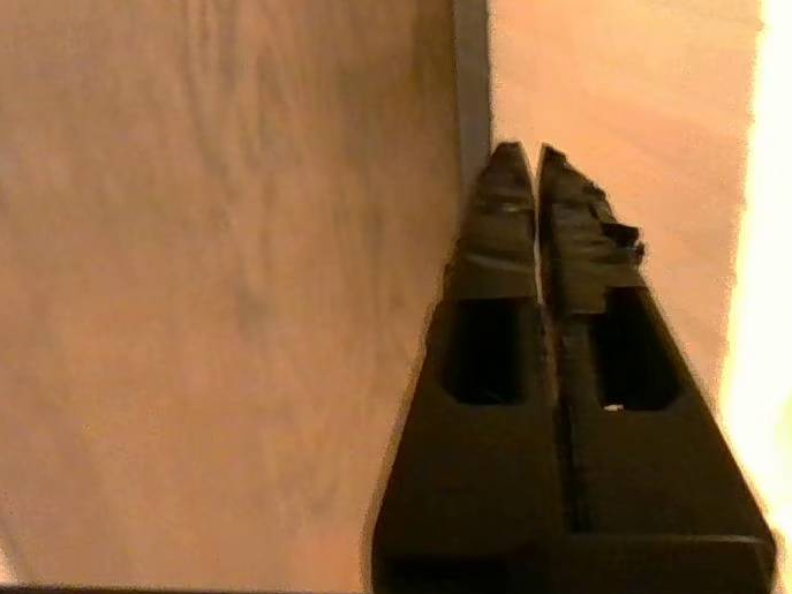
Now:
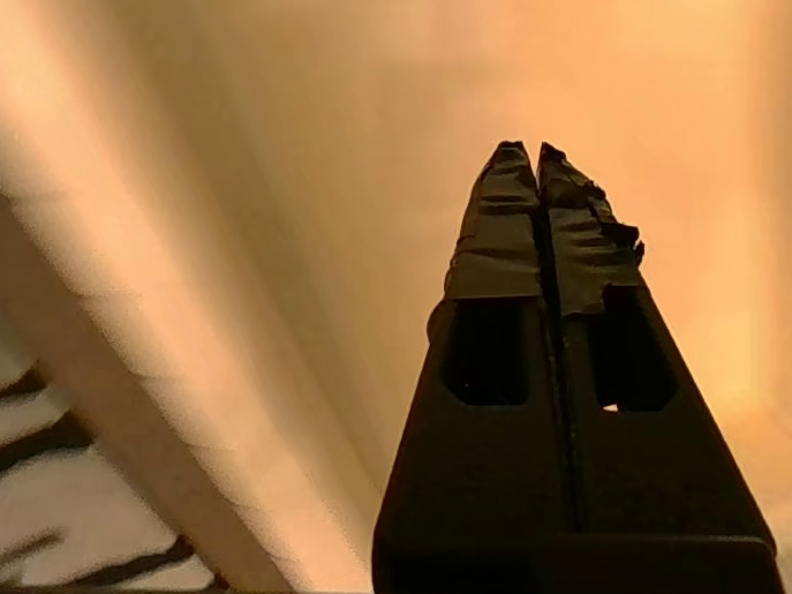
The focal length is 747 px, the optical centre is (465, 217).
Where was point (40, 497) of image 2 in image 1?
out of view
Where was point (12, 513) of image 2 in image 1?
out of view
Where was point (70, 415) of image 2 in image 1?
out of view
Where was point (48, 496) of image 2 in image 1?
out of view
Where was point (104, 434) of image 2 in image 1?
out of view
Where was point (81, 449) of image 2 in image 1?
out of view
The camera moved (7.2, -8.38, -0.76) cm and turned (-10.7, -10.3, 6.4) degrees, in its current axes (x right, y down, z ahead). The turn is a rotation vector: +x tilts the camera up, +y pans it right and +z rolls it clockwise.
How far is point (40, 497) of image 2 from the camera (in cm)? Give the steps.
Match in image 1: out of view, so can't triangulate
Depth ~ 66.1 cm
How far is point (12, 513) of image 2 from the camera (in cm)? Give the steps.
Match in image 1: out of view, so can't triangulate
Depth ~ 65.8 cm
